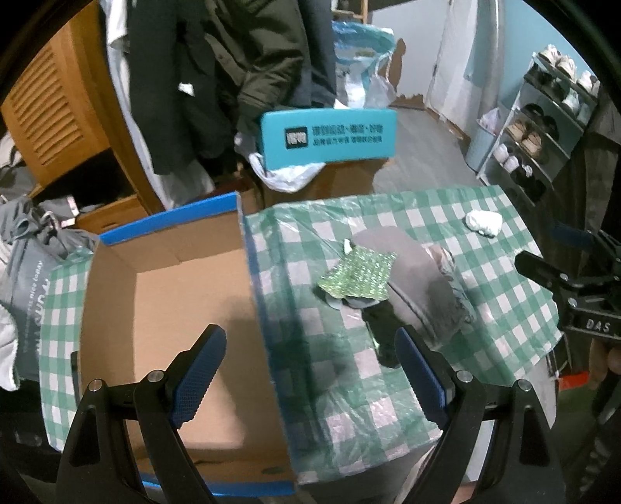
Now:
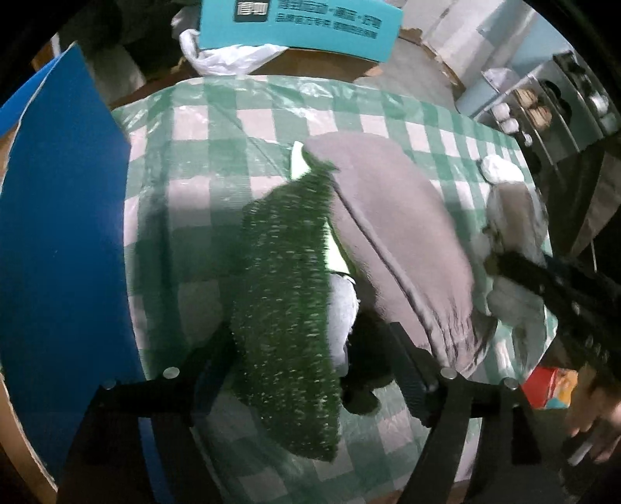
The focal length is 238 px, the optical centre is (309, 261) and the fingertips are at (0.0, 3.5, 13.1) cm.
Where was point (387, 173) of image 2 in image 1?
[396, 248]
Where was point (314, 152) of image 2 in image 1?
[355, 243]
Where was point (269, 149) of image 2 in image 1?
[332, 244]
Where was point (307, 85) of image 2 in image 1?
[345, 203]
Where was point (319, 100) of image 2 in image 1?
[353, 211]
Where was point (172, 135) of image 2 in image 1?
[282, 239]
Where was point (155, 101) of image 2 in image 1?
[263, 218]
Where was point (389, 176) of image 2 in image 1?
[397, 250]
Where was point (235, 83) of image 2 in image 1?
[307, 207]
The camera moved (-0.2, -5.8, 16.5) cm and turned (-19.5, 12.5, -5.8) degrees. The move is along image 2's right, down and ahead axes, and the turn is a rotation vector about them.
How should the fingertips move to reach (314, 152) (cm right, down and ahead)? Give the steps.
Same point in image 1: (355, 243)
Lens distortion: small
Corrected for the turn = (355, 243) rotated by (19.5, -12.5, 5.8) degrees = (310, 160)
Parallax in y = 160 - 152 = 8 px, too small to triangulate
Depth ≈ 16.3 cm
Right of the camera ≈ 0.4 cm
Down from the camera ≈ -8.0 cm
Offset = (right, down, depth) - fingertips = (0.4, -8.0, 16.3) - (0.0, 3.5, 13.1) = (0.4, -11.5, 3.2) cm
Is that point where the fingertips would close? no
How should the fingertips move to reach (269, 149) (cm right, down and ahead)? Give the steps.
Same point in image 1: (332, 244)
Lens distortion: too large to triangulate
Depth ≈ 16.7 cm
Right of the camera ≈ -3.1 cm
Down from the camera ≈ -8.6 cm
Offset = (right, down, depth) - fingertips = (-3.1, -8.6, 16.7) - (0.0, 3.5, 13.1) = (-3.1, -12.1, 3.6) cm
Is that point where the fingertips would close? no
